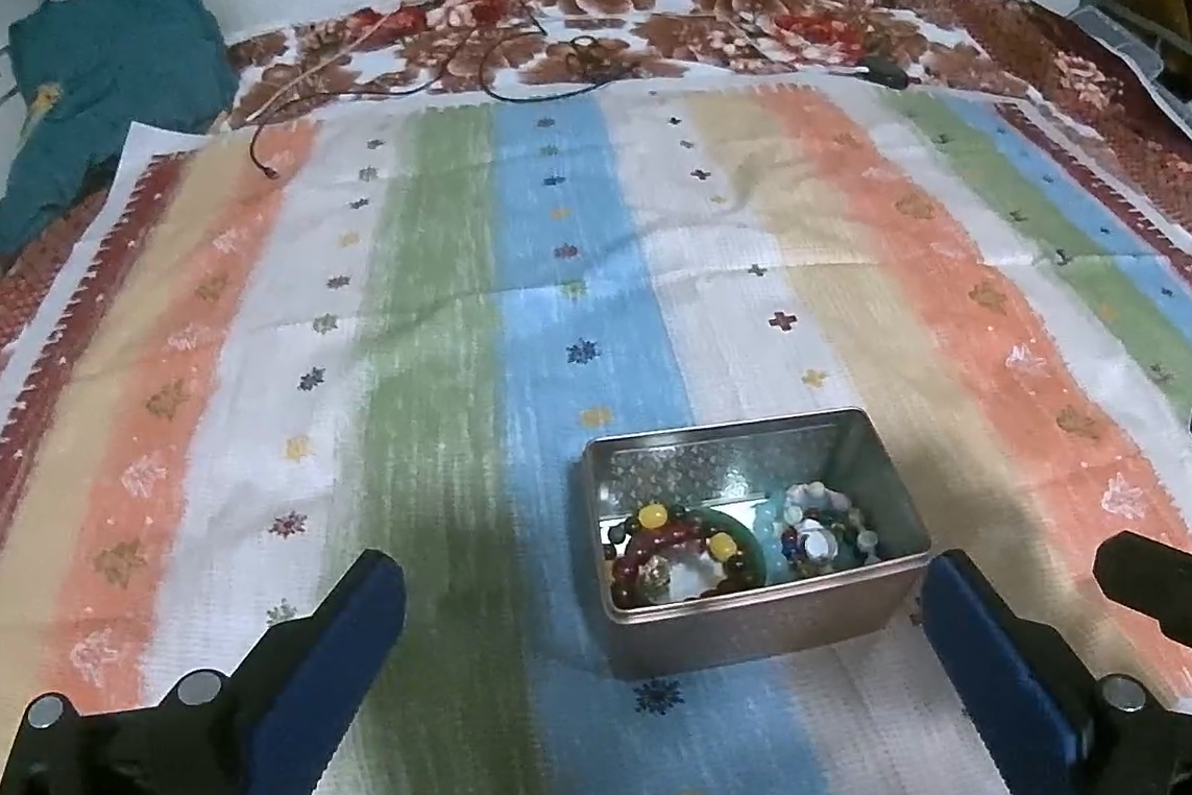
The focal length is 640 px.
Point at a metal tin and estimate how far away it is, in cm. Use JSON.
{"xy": [734, 462], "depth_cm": 32.1}
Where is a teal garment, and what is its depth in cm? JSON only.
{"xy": [149, 75], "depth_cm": 60.9}
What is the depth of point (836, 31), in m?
0.882
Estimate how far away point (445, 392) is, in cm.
38.6
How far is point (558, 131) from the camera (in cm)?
64.7
